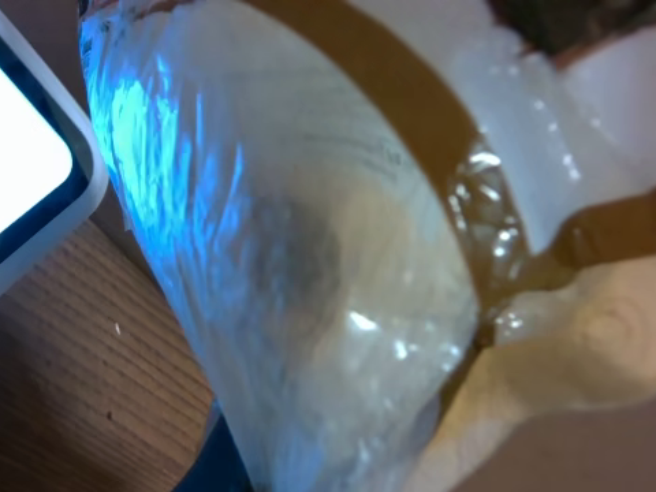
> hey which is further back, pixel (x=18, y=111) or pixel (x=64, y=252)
pixel (x=64, y=252)
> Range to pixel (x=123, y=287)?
around 24.2 cm
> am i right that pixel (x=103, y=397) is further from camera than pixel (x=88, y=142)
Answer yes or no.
yes
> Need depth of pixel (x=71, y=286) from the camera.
around 21.5 cm
